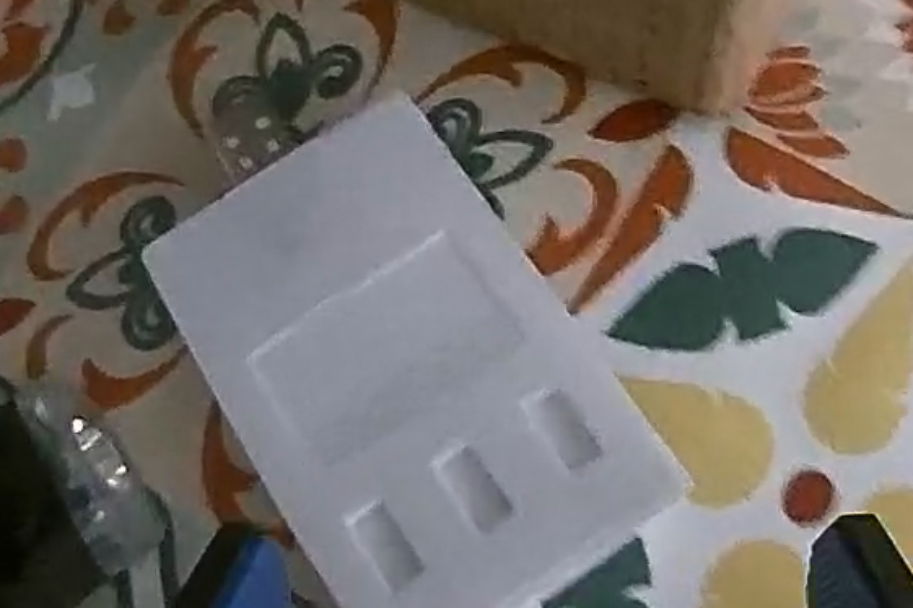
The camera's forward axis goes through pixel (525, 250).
how far is the white USB adapter from the camera along each axis (x forward, y left, z up)? give three numbers in cm.
13.6, 1.9, -1.3
